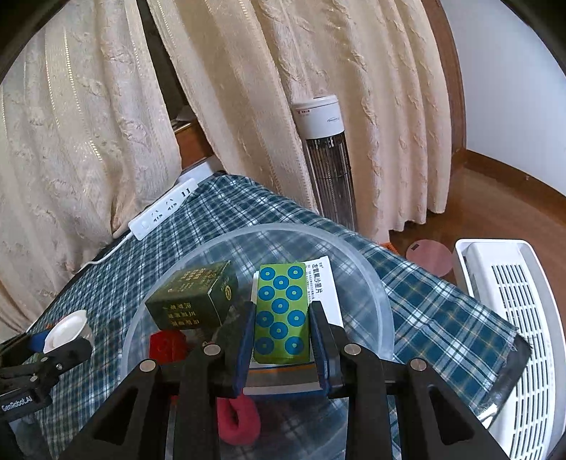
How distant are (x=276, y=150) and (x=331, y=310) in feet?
1.427

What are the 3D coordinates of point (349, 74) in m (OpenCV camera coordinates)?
(0.207, -0.502, 0.554)

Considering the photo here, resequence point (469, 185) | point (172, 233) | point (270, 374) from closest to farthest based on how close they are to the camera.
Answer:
1. point (270, 374)
2. point (172, 233)
3. point (469, 185)

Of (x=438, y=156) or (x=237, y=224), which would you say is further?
(x=438, y=156)

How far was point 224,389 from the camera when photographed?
5.8cm

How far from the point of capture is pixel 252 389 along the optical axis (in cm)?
10.2

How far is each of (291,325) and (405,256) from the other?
3.643 ft

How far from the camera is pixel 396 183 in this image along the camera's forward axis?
93.5 cm

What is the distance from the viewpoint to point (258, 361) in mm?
100

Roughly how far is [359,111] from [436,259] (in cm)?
82.5

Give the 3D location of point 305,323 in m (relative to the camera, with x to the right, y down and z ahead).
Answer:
(0.012, 0.049, 0.109)

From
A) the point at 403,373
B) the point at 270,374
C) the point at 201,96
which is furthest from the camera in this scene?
the point at 201,96

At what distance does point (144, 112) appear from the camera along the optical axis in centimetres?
32.5

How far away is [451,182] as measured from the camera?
1.422 meters

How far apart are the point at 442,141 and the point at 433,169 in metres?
0.175

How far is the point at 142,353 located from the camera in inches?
5.91

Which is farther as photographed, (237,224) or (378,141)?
(378,141)

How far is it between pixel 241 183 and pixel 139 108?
274mm

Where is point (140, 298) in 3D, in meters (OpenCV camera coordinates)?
(-0.192, 0.088, 0.242)

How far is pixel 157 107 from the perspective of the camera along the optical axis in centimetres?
34.8

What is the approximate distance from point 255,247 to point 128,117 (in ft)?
1.161

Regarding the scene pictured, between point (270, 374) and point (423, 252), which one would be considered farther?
point (423, 252)

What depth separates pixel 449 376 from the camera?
84 mm
